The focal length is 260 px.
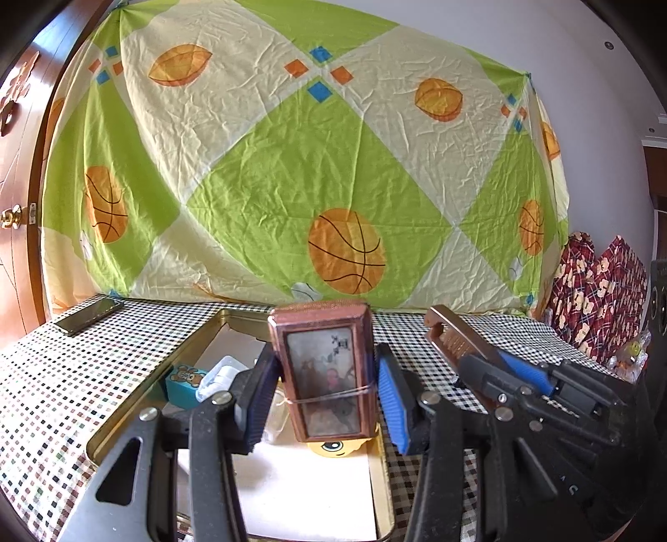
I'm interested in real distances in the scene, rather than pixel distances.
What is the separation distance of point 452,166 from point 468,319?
353 mm

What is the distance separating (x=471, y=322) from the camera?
0.519m

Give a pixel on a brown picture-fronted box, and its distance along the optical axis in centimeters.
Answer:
[327,371], 10.5 centimeters

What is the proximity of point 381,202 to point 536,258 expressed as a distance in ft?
1.697

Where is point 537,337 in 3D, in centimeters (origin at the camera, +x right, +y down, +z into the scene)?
(51.9, 13.0, 45.6)

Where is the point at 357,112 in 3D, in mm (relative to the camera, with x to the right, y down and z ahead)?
(59, -328, 401)

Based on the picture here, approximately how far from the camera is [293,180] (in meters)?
0.416

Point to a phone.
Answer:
(88, 315)

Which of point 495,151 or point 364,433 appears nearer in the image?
point 364,433

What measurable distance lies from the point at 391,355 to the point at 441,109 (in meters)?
0.573

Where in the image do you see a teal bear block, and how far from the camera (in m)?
[184, 384], 0.193 m

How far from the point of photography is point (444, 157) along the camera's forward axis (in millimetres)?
452

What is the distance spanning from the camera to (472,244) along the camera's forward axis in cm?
51.2

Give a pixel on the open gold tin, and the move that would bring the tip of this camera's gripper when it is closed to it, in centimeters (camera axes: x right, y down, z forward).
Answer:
(125, 411), offset (-15.5, 6.3, 0.2)

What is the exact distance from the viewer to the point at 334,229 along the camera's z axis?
17.88 inches

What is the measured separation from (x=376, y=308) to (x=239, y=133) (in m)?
0.437

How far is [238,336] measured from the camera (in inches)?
13.45

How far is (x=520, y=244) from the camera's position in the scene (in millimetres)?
539

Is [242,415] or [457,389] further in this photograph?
[457,389]

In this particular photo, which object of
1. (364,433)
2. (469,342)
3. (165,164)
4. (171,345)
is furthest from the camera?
(165,164)

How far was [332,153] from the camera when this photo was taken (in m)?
0.415
